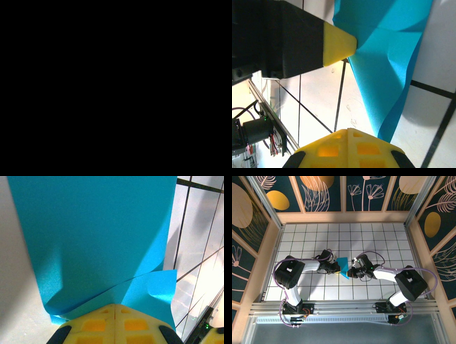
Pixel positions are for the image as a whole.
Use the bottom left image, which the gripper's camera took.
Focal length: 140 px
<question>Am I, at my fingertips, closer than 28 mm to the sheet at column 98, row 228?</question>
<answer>No.</answer>
